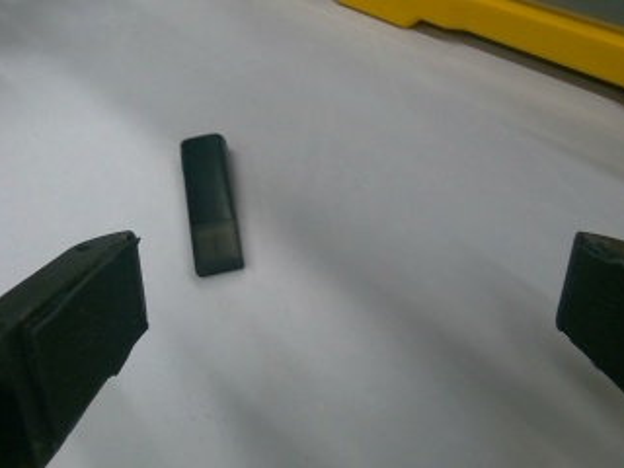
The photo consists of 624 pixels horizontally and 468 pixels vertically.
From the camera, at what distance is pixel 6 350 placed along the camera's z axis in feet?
0.177

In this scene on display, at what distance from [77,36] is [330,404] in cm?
24.3

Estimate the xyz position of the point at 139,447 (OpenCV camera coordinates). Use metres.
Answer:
(-0.046, 0.056, 0.112)

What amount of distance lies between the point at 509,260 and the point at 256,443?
97 mm

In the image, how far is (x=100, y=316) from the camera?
0.238 ft

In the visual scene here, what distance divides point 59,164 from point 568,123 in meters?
0.215

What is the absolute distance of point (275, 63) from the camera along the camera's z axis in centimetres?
21.4

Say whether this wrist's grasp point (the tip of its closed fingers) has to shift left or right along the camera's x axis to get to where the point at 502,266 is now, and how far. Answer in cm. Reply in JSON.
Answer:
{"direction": "right", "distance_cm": 5.3}

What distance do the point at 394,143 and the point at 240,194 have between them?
67 millimetres

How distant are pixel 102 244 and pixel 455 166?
13.3 cm

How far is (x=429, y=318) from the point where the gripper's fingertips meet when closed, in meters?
0.037

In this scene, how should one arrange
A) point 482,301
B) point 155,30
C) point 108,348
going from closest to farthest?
1. point 108,348
2. point 482,301
3. point 155,30

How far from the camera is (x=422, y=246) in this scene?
0.145 m

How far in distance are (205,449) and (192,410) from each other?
0.011 meters

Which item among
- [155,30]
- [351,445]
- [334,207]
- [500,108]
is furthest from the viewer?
[155,30]

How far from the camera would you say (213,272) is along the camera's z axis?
0.140 m

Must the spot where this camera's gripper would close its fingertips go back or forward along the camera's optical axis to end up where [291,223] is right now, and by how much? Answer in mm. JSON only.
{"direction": "forward", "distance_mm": 41}

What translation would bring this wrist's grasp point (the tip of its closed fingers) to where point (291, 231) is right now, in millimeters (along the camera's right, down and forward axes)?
(-17, -7, 39)

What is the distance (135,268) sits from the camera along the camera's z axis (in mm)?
84

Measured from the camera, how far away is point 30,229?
157 mm

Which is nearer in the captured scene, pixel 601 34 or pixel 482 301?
pixel 482 301

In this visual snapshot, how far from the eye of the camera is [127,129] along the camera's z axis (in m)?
0.189

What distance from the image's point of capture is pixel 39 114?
19.8cm

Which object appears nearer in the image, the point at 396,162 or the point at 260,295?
the point at 260,295

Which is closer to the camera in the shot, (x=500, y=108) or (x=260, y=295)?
(x=260, y=295)

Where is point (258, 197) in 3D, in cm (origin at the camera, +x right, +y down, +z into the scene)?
(-2.0, -1.4, 16.1)

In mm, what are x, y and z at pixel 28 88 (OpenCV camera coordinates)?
(-141, -72, 210)
